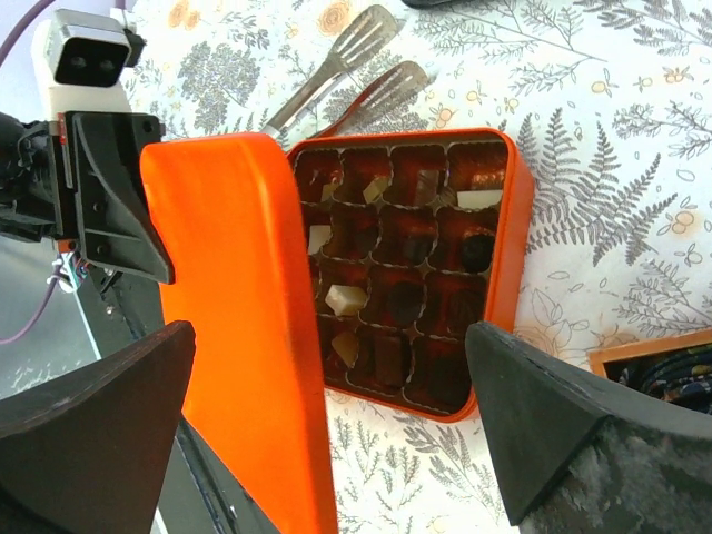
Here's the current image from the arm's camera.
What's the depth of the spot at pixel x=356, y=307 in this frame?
363 mm

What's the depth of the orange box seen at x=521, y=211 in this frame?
314 mm

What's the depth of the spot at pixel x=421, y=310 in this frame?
320 mm

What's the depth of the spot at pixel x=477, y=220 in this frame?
337 mm

